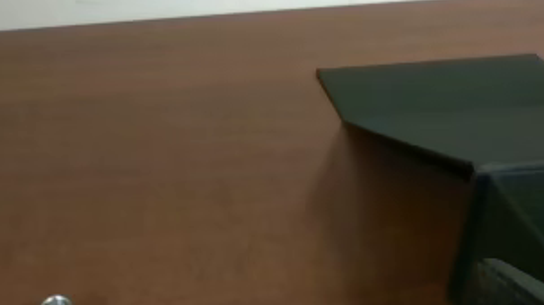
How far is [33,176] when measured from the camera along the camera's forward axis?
0.385 m

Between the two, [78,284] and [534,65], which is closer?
[78,284]

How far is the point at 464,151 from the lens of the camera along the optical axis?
322 mm

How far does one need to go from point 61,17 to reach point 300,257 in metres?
0.393

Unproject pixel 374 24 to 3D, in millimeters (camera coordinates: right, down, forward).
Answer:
(105, -135, 617)

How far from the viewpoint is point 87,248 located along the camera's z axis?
0.336 meters

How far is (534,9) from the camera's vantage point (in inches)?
26.09

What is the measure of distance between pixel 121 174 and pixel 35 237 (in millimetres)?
75

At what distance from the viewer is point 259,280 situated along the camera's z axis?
329mm

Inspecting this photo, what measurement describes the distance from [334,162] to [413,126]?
7.5 centimetres

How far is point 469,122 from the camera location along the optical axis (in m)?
0.440

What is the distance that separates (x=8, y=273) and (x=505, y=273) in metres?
0.292

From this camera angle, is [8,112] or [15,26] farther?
[15,26]

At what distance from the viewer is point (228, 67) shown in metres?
0.525

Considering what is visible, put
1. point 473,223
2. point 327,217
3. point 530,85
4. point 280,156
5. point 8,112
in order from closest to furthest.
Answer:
point 473,223 < point 327,217 < point 280,156 < point 8,112 < point 530,85

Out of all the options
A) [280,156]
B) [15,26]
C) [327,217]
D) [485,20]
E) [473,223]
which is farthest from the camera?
[485,20]

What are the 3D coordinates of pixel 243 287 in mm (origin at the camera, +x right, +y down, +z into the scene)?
(-17, 72, 323)

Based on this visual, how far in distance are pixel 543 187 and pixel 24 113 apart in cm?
36.1

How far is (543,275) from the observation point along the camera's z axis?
0.833 ft

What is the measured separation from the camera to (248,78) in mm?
511

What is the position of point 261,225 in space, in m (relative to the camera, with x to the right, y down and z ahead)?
(-0.008, 0.043, 0.364)

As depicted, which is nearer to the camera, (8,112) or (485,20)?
(8,112)

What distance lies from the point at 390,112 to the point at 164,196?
19.9 centimetres
